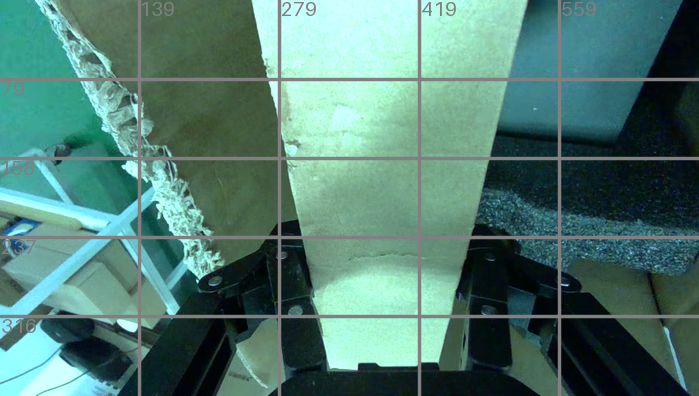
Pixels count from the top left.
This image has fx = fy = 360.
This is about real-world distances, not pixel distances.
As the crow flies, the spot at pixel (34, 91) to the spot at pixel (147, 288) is 0.85 meters.
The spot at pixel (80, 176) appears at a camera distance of 1.60 meters.
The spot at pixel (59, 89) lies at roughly 1.25 meters from the camera.
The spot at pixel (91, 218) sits 1.04 meters from the camera.
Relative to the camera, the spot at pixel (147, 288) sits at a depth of 1.15 meters.
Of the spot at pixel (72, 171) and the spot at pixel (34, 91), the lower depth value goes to the spot at pixel (34, 91).
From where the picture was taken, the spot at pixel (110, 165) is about 1.46 meters away.
